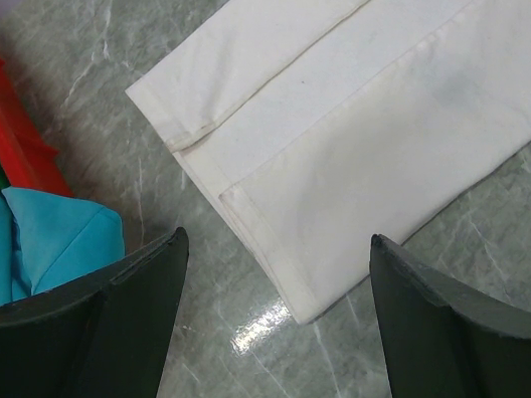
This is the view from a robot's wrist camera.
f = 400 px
Prompt: What's the approach distance from the fingertips to the teal cloth @ [38, 240], in inches?
Response: 2.2

Prompt: How far sideways must you move the gripper to be aligned with the teal cloth @ [38, 240], in inches? Positive means right.
Response: -6.3

